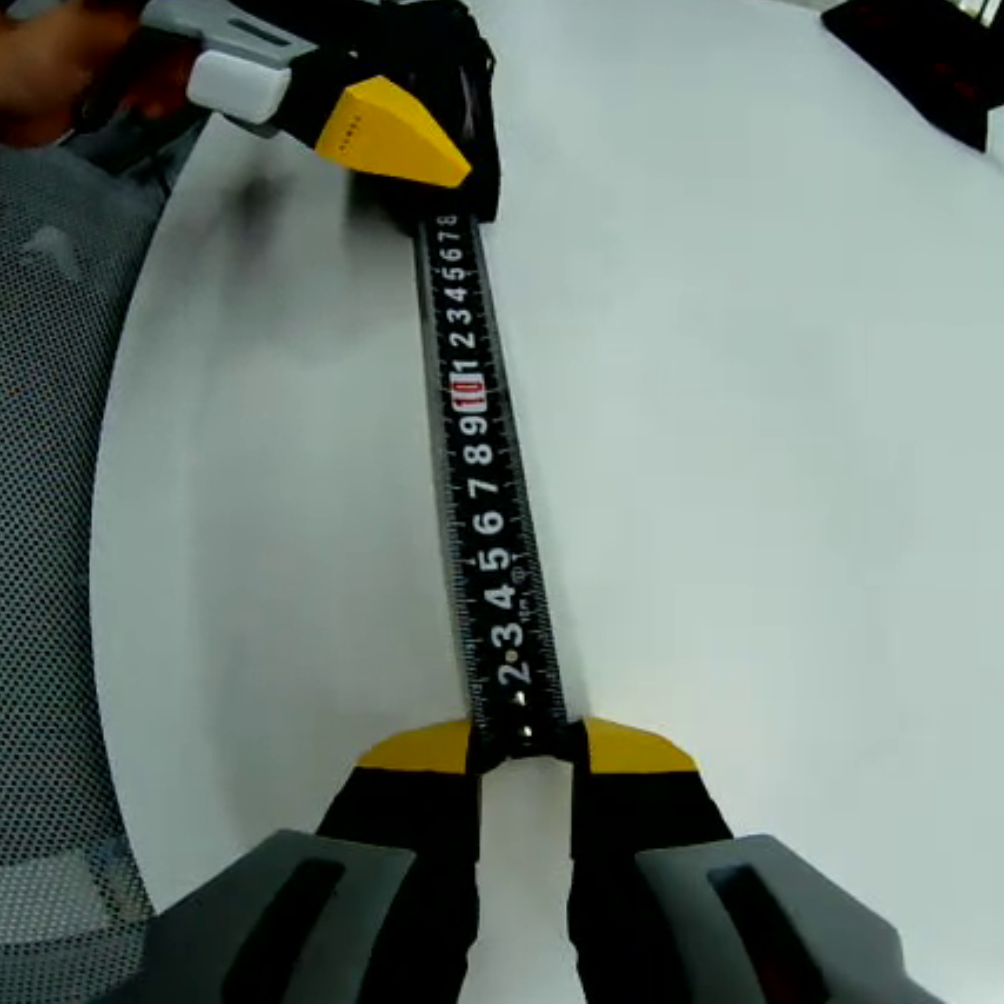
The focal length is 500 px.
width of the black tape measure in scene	0.022 meters.
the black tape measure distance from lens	0.114 meters.
